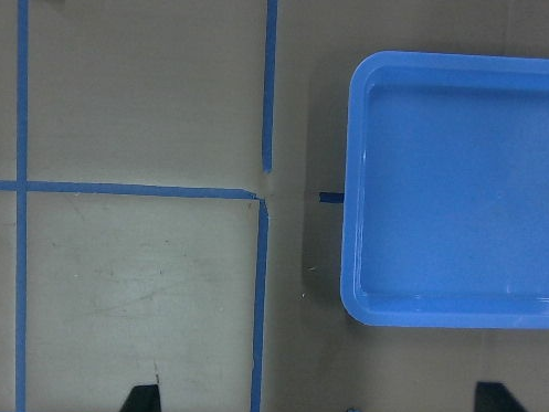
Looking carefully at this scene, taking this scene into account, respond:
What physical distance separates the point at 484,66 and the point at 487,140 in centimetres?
7.7

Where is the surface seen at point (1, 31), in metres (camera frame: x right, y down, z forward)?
(-0.264, -0.169, 0.496)

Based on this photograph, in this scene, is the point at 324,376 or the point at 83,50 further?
the point at 324,376

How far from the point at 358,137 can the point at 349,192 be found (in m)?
0.05

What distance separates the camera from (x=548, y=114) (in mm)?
519

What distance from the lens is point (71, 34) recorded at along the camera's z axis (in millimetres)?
498

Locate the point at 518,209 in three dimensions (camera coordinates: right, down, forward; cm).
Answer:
(25.3, 0.3, 52.6)

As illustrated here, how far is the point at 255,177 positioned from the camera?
0.52m

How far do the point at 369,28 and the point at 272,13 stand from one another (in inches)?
3.85

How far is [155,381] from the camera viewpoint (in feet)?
1.74

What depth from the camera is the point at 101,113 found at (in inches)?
19.91

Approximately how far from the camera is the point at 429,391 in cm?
54.2

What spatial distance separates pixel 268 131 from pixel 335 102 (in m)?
0.07

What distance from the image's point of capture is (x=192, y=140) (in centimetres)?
51.1

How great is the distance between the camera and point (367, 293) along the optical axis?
1.736 feet

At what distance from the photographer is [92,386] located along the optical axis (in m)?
0.53

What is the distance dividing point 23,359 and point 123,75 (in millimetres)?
305

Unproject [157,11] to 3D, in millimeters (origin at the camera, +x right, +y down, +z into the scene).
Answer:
(-114, -190, 499)

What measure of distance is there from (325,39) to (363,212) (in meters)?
0.18
